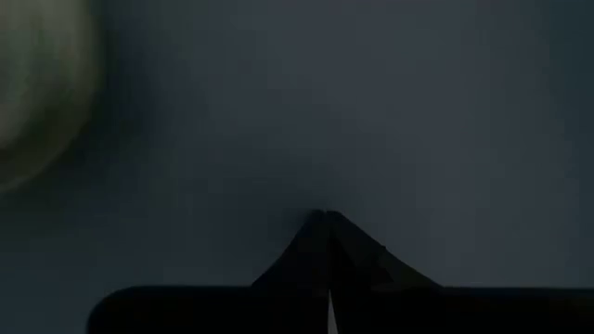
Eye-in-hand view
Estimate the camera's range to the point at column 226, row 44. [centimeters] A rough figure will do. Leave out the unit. 10
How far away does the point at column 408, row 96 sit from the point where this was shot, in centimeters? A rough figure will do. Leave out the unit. 11
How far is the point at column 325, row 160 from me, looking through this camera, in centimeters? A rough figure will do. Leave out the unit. 11
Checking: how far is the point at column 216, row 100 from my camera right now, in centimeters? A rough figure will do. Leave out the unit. 10
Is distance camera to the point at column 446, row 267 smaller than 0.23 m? yes
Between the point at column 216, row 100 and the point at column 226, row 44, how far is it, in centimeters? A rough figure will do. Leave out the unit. 2
